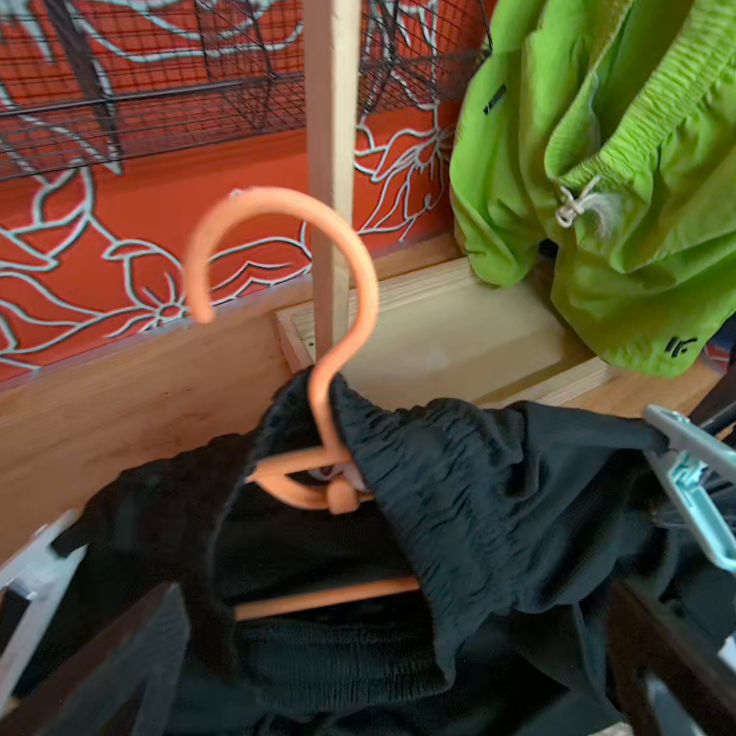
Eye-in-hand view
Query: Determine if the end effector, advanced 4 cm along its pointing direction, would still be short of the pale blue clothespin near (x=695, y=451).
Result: Yes.
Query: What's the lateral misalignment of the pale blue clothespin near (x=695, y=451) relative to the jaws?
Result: Something like 0.115 m to the right.
